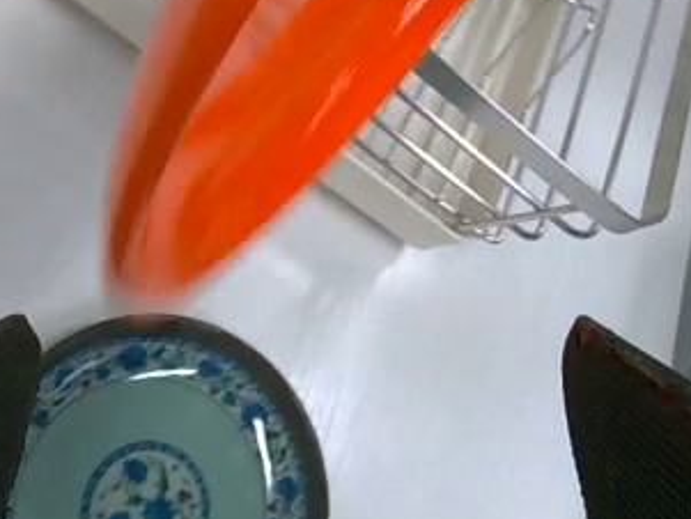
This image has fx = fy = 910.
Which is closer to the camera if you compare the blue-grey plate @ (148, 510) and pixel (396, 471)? The blue-grey plate @ (148, 510)
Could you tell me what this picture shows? A view between two dark gripper fingers shows a patterned plate, a blurry bright orange object and a metal wire rack on a white surface.
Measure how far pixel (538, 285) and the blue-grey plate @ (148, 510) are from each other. 26.4 centimetres
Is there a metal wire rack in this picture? Yes, there is a metal wire rack in the picture.
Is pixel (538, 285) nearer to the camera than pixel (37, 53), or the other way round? Pixel (37, 53)
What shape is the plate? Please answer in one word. Round
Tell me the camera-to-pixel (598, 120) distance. 59.0 centimetres
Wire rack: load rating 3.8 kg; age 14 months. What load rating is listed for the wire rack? 3.8 kg
